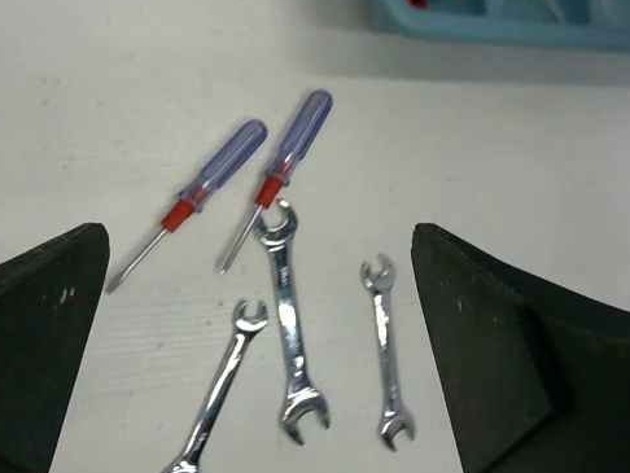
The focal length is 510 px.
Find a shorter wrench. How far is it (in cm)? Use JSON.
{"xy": [227, 375], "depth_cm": 36.2}
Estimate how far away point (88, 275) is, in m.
0.14
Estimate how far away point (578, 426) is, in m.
0.07
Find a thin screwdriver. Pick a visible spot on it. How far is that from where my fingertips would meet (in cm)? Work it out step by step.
Where the fingertips would meet: pixel (258, 233), depth: about 14.9 cm
Thin screwdriver: pixel (246, 139), depth: about 37.3 cm
Forward = object depth - fingertip depth = 37.3 - 14.9 = 22.4 cm
Right of the fingertips: about -1.7 cm
Down from the fingertips: about -4.5 cm
Total distance = sqrt(forward^2 + right^2 + down^2) = sqrt(22.4^2 + (-1.7)^2 + (-4.5)^2) = 22.9 cm
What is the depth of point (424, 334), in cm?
42.7
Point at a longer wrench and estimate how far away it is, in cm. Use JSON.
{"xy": [305, 398], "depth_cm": 38.2}
